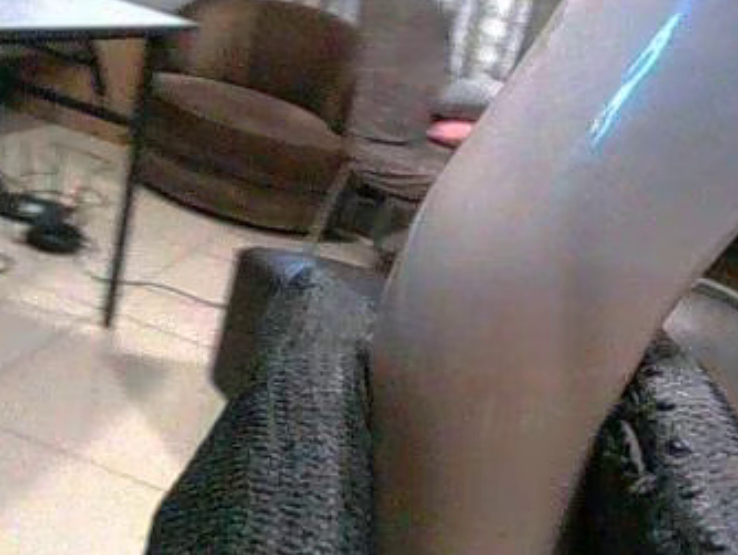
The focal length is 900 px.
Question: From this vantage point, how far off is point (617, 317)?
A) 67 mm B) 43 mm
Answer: A

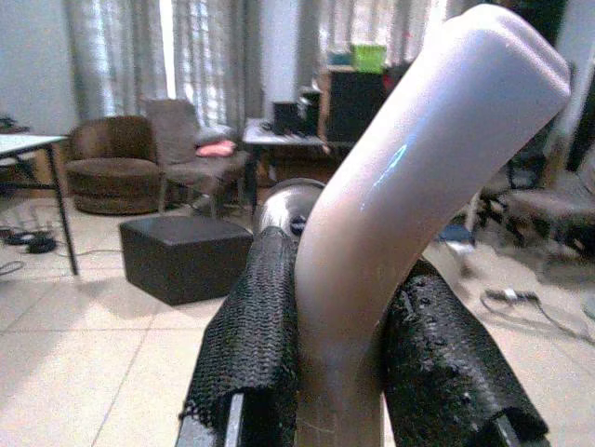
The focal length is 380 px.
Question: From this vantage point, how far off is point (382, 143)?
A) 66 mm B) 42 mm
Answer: A

